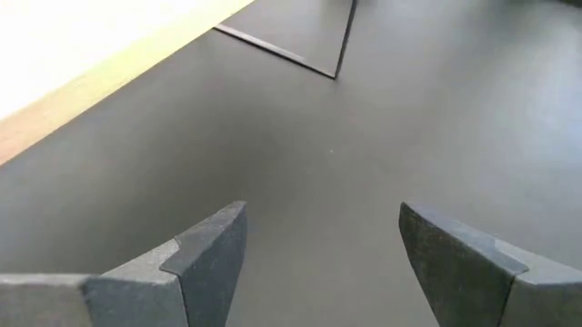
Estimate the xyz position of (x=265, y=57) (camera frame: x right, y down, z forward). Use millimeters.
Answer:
(-32, -125, 337)

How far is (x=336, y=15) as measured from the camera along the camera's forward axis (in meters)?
0.405

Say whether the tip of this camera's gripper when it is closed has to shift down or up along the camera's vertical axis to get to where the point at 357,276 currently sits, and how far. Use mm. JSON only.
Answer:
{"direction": "down", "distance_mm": 57}

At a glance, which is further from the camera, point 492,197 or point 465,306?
point 492,197

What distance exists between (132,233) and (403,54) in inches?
13.83

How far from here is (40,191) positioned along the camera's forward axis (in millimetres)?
221

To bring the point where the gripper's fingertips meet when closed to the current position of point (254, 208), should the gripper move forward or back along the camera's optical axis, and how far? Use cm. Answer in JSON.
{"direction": "forward", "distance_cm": 11.7}

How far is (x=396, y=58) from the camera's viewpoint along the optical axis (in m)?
0.358

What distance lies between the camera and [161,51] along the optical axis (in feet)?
0.346

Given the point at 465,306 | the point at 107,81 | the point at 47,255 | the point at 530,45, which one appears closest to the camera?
the point at 465,306

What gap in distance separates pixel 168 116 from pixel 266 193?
0.403ft

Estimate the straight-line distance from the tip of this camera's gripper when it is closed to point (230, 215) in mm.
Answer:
35

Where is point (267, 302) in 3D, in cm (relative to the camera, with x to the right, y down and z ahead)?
(-1.6, 8.8, 18.9)

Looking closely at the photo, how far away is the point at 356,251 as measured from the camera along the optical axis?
21.3 centimetres

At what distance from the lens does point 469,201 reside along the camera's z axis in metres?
0.245

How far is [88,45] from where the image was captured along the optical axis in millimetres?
94

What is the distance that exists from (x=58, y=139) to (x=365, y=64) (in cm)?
31.5

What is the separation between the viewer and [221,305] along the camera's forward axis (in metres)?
0.083

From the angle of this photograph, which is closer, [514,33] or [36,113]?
[36,113]

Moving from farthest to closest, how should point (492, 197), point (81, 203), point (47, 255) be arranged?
point (492, 197) > point (81, 203) > point (47, 255)

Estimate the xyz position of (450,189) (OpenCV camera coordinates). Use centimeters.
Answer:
(13.5, 2.0, 25.1)

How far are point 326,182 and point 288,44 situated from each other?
19.9 cm

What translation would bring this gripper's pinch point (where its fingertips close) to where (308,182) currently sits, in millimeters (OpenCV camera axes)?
(3, -6, 135)

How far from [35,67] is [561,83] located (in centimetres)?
49.1

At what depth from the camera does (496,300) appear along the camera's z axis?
0.060 meters

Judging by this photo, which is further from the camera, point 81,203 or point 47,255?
point 81,203

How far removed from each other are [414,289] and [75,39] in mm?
225
